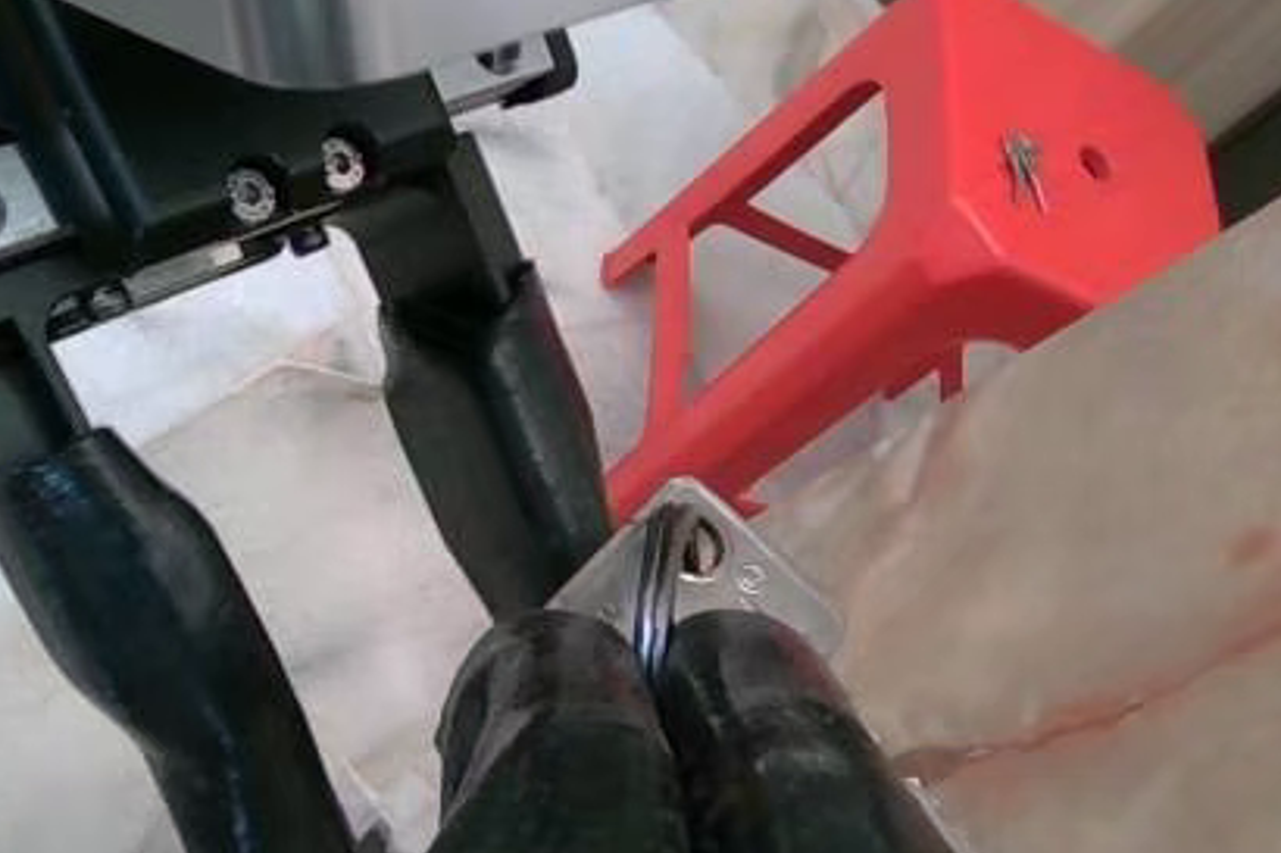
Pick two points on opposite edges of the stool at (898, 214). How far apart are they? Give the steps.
Actual size ≈ 41.6 cm
Edges: (654, 359), (1138, 73)
Size in the image = √((1138 - 654)² + (359 - 73)²) = 562 px
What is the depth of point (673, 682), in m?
0.086
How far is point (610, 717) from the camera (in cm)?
7.3
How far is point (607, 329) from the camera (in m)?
1.176
